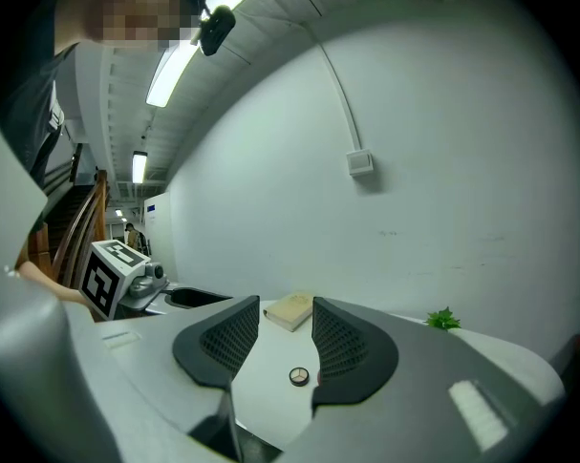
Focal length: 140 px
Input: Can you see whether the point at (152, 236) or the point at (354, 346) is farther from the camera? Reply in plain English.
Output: Out of the point at (152, 236) and the point at (354, 346), the one further from the camera is the point at (152, 236).
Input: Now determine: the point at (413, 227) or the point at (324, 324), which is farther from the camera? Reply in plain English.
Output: For the point at (413, 227) versus the point at (324, 324), the deeper object is the point at (413, 227).
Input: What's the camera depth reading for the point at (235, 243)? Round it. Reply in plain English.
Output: From the lens, the point at (235, 243) is about 0.99 meters away.
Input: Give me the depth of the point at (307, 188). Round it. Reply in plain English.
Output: The estimated depth of the point at (307, 188) from the camera is 0.63 meters.
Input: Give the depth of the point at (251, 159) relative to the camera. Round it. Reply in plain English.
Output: From the lens, the point at (251, 159) is about 0.82 meters away.
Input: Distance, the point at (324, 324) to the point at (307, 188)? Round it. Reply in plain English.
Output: The point at (324, 324) and the point at (307, 188) sit about 0.61 meters from each other.
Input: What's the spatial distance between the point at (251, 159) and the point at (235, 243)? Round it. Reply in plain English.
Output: A string stretched from the point at (251, 159) to the point at (235, 243) would measure 0.58 meters.
